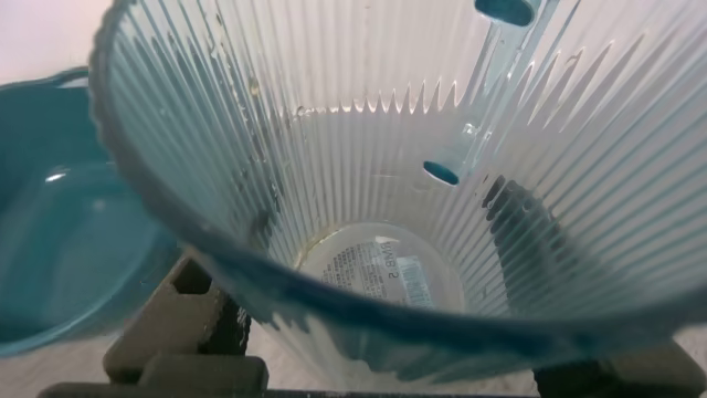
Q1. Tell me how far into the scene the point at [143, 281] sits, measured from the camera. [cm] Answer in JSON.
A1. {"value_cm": 20.0}

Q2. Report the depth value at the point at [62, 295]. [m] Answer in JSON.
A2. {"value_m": 0.263}

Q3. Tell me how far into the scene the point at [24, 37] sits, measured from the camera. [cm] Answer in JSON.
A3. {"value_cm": 28.4}

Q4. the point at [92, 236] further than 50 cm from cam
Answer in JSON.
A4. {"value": false}

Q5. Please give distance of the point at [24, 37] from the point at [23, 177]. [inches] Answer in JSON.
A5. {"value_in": 4.5}

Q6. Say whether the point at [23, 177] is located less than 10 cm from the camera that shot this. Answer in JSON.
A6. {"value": false}

